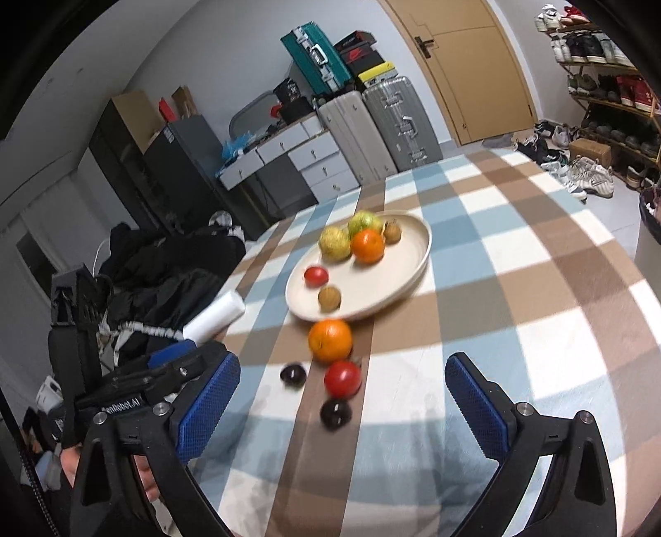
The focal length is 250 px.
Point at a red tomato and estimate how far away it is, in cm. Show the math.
Pixel: (343, 379)
Edge pixels: (324, 379), (361, 379)
Size in pixels = 361 - 324 = 37 px
Actual size ≈ 3.0 cm
Depth = focal length * actual size / size in pixels = 250 * 3.0 / 37 = 20.3 cm
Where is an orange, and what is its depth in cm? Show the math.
Pixel: (329, 338)
Edge pixels: (308, 341), (352, 341)
Size in pixels = 352 - 308 = 44 px
Actual size ≈ 4.0 cm
Depth = focal length * actual size / size in pixels = 250 * 4.0 / 44 = 22.7 cm
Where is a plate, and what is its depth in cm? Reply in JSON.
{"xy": [368, 289], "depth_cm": 29.2}
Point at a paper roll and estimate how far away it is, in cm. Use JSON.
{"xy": [228, 306], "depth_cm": 39.9}
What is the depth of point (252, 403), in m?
0.246
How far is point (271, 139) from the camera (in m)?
1.638
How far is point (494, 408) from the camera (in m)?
0.062
